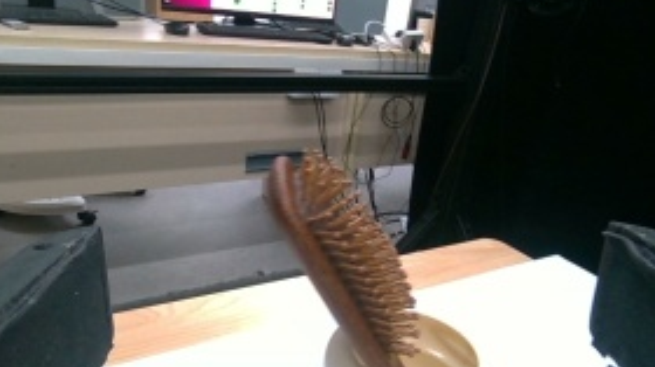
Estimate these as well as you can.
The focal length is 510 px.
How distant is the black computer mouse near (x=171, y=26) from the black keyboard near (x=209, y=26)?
5.7in

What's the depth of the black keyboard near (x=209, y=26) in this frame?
61.7in

